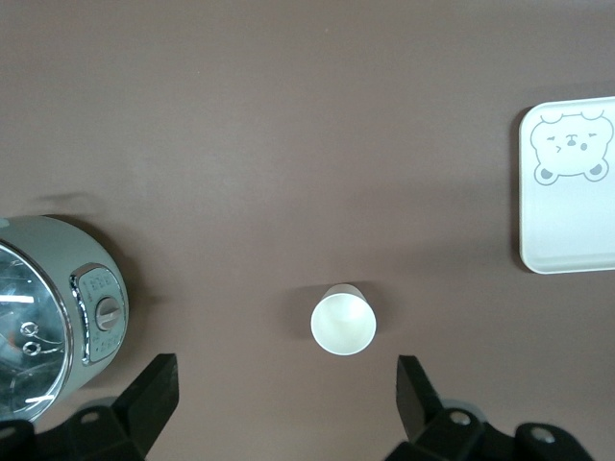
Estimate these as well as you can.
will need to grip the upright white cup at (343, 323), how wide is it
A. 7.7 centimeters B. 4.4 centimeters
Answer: A
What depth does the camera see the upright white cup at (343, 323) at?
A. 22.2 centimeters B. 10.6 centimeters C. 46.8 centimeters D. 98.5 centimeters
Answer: C
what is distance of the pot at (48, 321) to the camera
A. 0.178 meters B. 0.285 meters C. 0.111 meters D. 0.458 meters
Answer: D
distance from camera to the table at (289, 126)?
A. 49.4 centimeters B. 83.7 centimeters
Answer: A
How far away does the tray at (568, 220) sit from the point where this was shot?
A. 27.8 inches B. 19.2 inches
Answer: B
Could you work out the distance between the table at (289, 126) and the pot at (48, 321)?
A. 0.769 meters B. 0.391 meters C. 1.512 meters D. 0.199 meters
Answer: B
